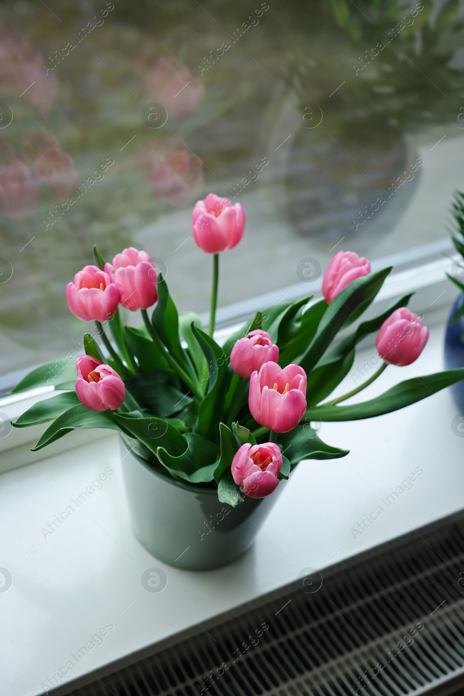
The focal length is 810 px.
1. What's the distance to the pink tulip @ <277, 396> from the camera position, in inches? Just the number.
23.4
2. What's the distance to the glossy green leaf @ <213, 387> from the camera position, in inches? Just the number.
26.5
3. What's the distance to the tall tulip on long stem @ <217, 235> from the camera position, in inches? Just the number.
26.5
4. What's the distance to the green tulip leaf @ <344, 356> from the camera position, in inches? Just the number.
28.7
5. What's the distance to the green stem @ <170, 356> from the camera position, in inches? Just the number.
28.3
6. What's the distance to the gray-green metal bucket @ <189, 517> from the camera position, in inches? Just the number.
27.7
